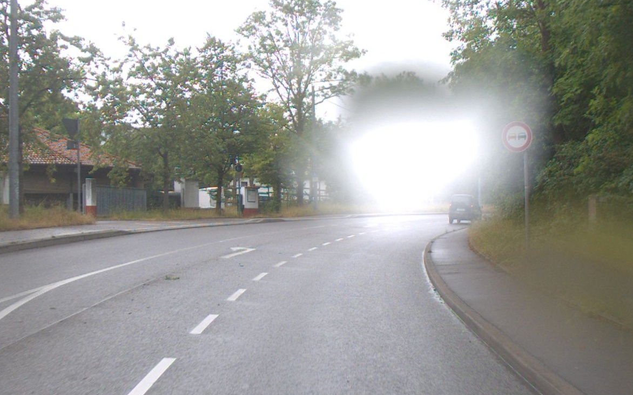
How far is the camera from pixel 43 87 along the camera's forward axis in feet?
94.5

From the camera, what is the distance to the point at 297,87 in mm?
64619

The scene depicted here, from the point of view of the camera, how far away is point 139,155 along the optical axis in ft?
129

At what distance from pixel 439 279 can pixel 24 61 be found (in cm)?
1800

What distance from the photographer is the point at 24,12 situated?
28278 millimetres

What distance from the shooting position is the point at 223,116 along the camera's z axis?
150 feet

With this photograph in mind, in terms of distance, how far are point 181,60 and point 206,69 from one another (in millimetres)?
6114

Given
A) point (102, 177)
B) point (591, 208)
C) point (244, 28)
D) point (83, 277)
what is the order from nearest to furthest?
point (83, 277)
point (591, 208)
point (102, 177)
point (244, 28)

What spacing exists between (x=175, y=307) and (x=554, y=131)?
482 inches

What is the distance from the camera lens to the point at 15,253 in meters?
18.6

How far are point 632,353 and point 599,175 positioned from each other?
10.3 m

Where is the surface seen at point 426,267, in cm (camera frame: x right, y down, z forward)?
(247, 150, 1952)

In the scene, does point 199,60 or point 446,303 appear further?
point 199,60

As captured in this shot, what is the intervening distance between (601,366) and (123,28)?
123ft

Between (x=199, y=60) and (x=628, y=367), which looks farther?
(x=199, y=60)

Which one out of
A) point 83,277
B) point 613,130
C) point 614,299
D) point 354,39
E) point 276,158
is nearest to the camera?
point 614,299

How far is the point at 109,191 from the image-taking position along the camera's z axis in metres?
41.9

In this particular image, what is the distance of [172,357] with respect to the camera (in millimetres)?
8106

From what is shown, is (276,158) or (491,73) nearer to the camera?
(491,73)

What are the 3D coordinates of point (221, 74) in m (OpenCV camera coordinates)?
(-5.33, -6.57, 48.87)

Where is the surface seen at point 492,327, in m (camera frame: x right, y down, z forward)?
(1.97, 1.38, 9.78)

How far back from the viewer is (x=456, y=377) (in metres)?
7.46

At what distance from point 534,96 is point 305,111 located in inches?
1889
